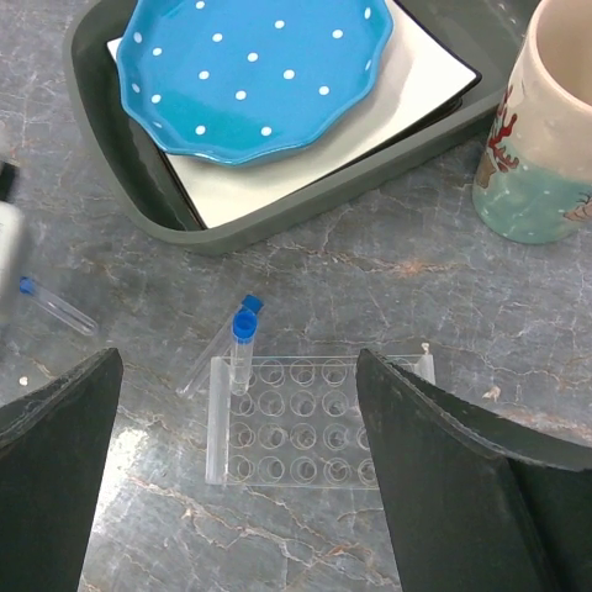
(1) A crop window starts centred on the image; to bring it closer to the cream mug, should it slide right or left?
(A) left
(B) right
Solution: (B)
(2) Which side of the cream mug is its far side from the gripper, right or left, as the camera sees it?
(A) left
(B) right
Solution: (B)
